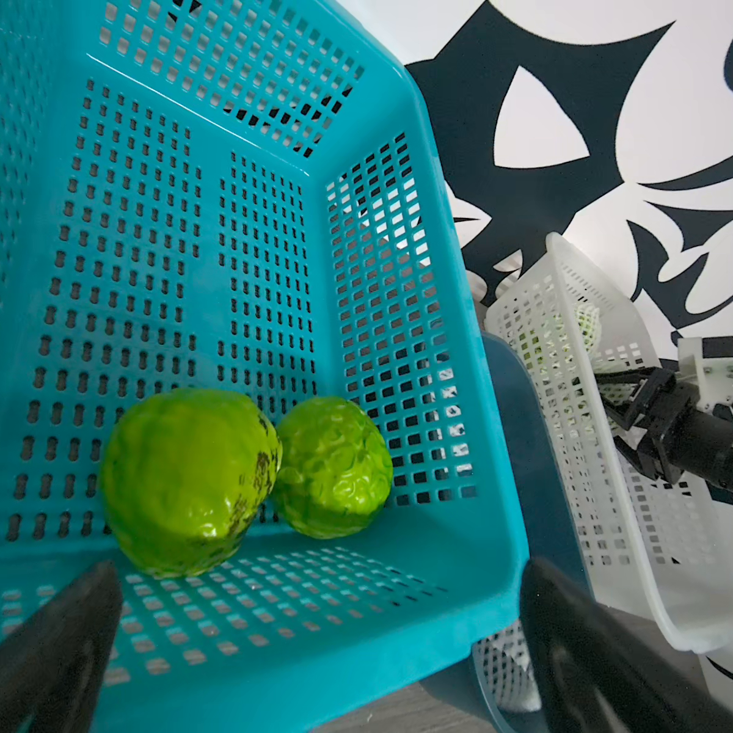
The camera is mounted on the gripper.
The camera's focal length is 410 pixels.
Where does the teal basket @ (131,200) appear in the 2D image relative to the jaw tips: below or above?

above

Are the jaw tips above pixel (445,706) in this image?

yes

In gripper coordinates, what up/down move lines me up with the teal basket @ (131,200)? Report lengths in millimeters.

up 54 millimeters

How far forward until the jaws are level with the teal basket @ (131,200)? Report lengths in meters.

roughly 0.198 meters

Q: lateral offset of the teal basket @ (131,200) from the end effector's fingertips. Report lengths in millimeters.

left 109 millimeters

